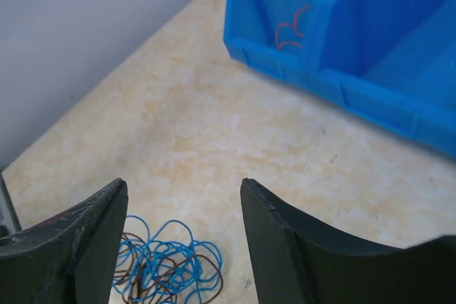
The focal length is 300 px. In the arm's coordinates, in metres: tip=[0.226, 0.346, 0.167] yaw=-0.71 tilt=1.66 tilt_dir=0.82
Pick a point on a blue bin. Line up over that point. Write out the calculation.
Blue bin: at (392, 58)
Going straight down, the gripper lands at: (266, 291)
Error right in the image ≈ 0.191 m
Error up in the image ≈ 0.217 m
Image right, in the arm's axes = (cos(yaw), sin(yaw)) = (cos(-0.71), sin(-0.71)) = (0.758, -0.652)
Image up, in the arm's axes = (-sin(yaw), cos(yaw)) = (0.652, 0.758)
Move = error right × image right + error up × image up = 0.191 × (0.758, -0.652) + 0.217 × (0.652, 0.758) = (0.286, 0.040) m
Target = tip + move = (0.226, 0.346) + (0.286, 0.040) = (0.512, 0.386) m
Length of the move = √(0.286² + 0.040²) = 0.289 m
Lined up already (within 0.02 m)? 0.289 ≥ 0.02, so no
